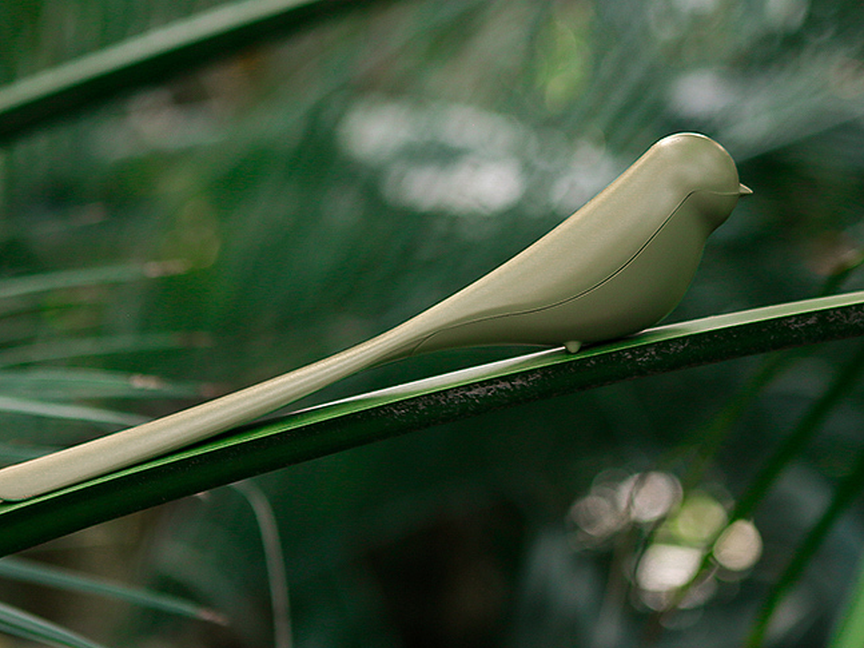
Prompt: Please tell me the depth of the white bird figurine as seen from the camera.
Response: ~274 mm.

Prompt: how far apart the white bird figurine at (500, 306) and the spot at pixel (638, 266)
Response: ~30 mm.

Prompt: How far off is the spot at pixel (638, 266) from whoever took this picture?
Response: ~277 mm.

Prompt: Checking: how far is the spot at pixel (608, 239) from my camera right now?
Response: ~278 mm.

